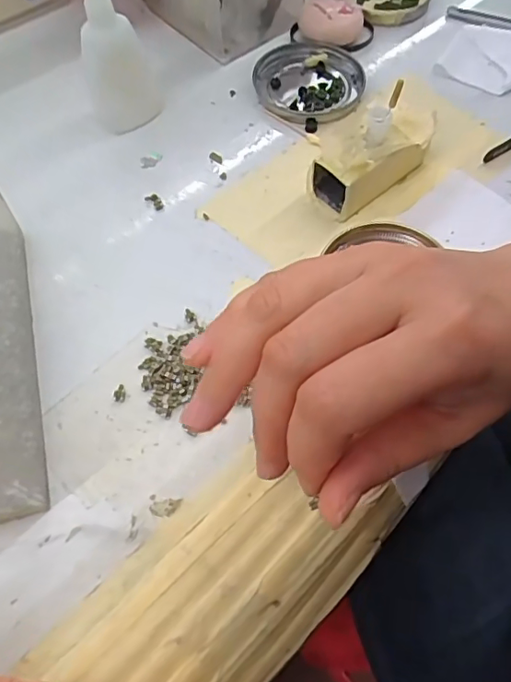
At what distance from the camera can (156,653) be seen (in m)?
0.221

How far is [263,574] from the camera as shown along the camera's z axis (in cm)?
23.4

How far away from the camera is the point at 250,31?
414mm

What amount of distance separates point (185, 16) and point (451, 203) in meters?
0.251

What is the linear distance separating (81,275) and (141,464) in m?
0.123

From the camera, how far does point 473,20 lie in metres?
0.423

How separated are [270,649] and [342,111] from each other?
0.334m

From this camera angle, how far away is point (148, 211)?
0.345 metres

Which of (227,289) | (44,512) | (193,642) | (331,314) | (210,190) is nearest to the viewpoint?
(331,314)

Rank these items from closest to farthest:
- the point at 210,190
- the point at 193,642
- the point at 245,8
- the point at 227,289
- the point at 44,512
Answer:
1. the point at 193,642
2. the point at 44,512
3. the point at 227,289
4. the point at 210,190
5. the point at 245,8

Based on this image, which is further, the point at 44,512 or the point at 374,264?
the point at 44,512

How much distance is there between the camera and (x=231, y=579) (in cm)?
23.3

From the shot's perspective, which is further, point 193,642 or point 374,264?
point 193,642

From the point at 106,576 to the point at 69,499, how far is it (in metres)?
0.040

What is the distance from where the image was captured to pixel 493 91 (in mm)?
393

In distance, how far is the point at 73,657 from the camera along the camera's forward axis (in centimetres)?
22.4

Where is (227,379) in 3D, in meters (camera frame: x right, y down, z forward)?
(-0.008, 0.012, 0.166)

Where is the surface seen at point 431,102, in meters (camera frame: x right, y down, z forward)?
(0.127, -0.171, 0.384)

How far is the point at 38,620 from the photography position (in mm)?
237

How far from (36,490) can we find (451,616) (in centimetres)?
25.3

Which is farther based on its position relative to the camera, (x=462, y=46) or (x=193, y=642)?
(x=462, y=46)

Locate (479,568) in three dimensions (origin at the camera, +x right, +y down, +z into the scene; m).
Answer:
(0.140, 0.142, 0.326)

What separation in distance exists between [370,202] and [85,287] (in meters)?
0.183
